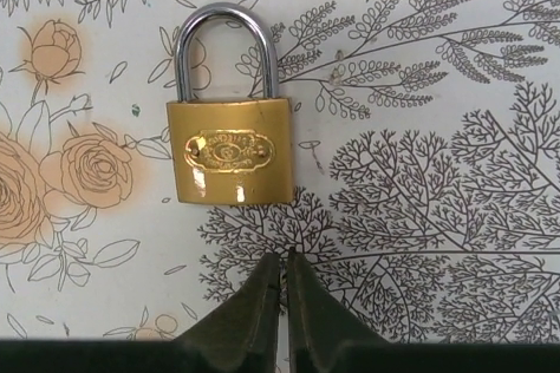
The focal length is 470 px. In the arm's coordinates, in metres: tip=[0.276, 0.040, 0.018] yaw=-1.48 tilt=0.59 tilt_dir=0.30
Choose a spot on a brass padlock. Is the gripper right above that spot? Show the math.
Brass padlock: at (230, 144)
Spot straight below the gripper: (283, 261)
Error right in the picture ~ -0.015 m
Error up in the picture ~ 0.038 m
Picture right, in the arm's axes = (cos(yaw), sin(yaw)) = (cos(-1.48), sin(-1.48)) = (0.091, -0.996)
Picture up, in the arm's axes = (-sin(yaw), cos(yaw)) = (0.996, 0.091)
Move = error right * picture right + error up * picture up = -0.015 * (0.091, -0.996) + 0.038 * (0.996, 0.091) = (0.036, 0.018) m
Target = tip + move = (0.276, 0.040) + (0.036, 0.018) = (0.312, 0.058) m
Distance to move = sqrt(0.036**2 + 0.018**2) = 0.040 m
Lined up (within 0.02 m)? 0.040 >= 0.02, so no
